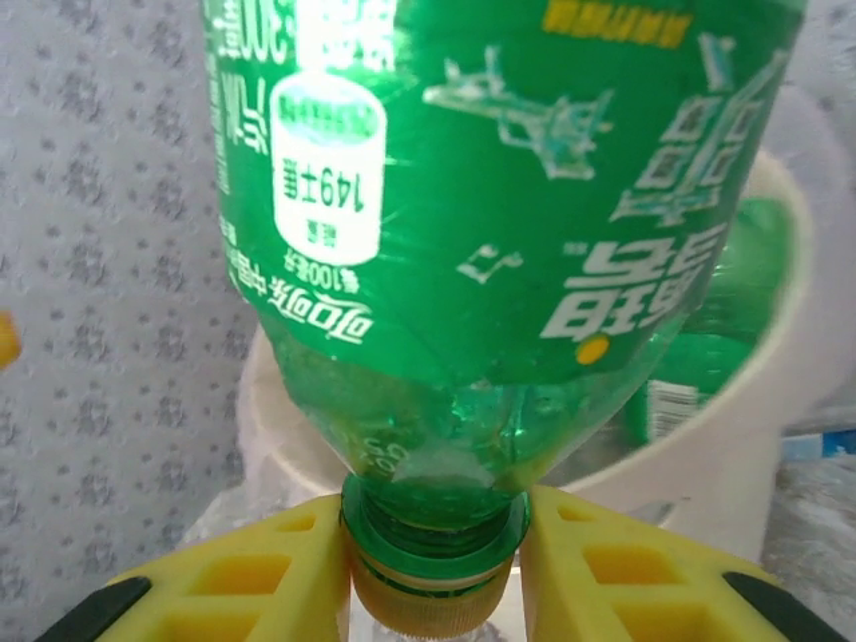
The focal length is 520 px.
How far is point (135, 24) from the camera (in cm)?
56.1
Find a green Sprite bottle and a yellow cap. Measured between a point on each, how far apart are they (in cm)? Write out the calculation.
Green Sprite bottle: pixel (479, 193), depth ≈ 4.7 cm
Yellow cap: pixel (10, 347), depth ≈ 16.6 cm
Gap in the image plane ≈ 14.1 cm
Depth gap = 16.6 − 4.7 = 11.9 cm
Distance = √(gap in the image plane² + depth gap²) = √(14.1² + 11.9²) = 18.5 cm
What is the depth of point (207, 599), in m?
0.059
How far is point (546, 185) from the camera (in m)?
0.047
